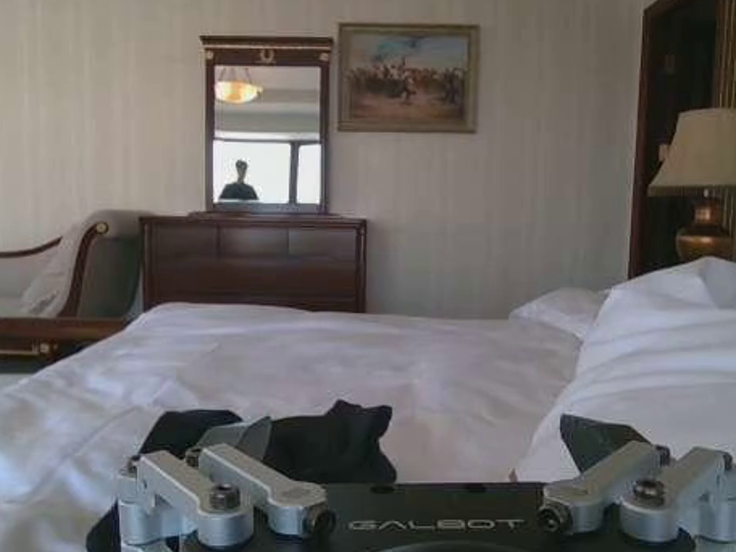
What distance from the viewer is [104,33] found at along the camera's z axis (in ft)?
11.753

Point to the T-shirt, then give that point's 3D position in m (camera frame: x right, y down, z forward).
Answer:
(323, 444), at (-0.041, 0.158, 0.594)

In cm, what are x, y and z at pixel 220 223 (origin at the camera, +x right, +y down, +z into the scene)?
(-73.8, -26.1, 319.9)

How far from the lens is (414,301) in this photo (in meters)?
3.710

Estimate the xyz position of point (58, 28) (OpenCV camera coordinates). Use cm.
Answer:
(-172.7, -138.6, 358.1)

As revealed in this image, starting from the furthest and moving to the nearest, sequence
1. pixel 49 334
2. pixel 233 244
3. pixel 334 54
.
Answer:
pixel 334 54 → pixel 233 244 → pixel 49 334

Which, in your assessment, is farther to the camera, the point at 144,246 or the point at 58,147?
the point at 58,147

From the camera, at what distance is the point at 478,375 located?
1.013 metres

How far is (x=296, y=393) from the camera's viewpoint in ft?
3.147

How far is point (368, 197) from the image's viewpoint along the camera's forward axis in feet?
12.017

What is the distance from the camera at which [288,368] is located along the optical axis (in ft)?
3.610

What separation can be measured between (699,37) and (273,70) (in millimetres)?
2307

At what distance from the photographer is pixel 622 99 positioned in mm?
3592

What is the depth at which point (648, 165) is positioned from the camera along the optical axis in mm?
3485

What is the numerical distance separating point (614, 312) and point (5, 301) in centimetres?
348.5

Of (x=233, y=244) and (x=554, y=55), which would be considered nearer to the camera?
(x=233, y=244)

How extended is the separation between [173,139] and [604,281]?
261.3cm

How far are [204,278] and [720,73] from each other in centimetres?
255.3
